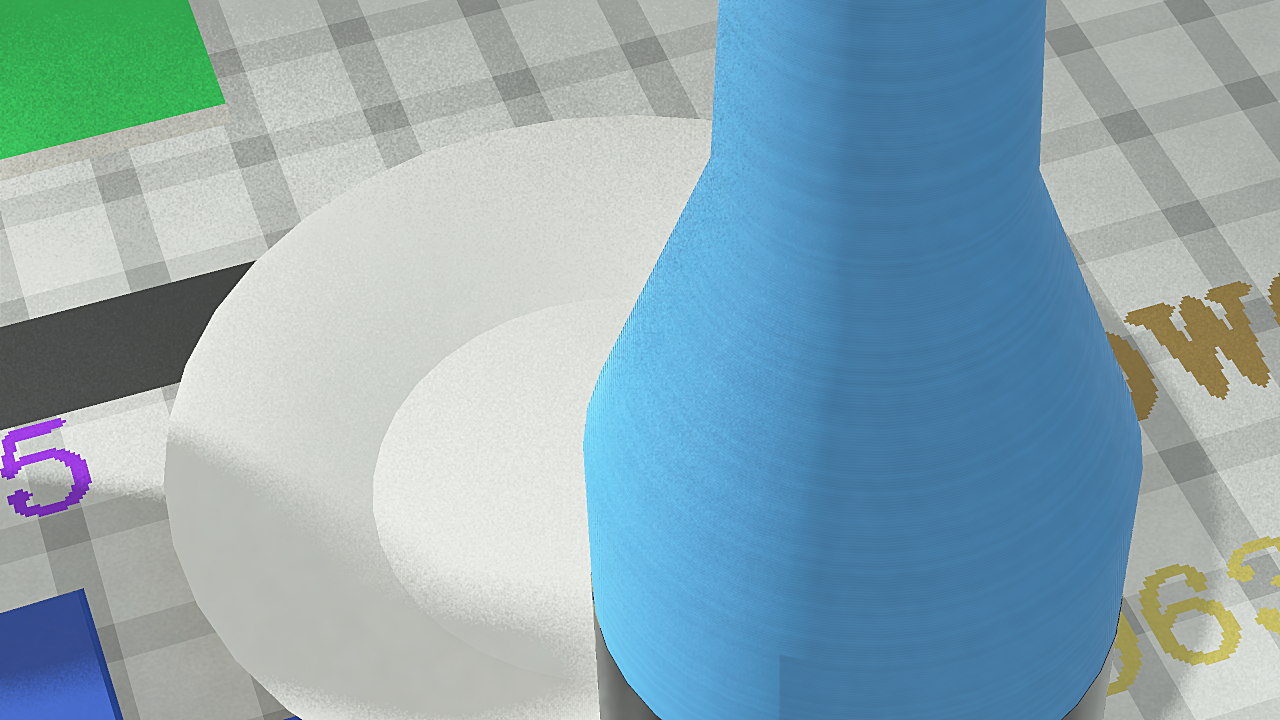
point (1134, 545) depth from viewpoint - 18.5 in
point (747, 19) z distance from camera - 9.9 in
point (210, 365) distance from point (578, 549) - 2.8 in
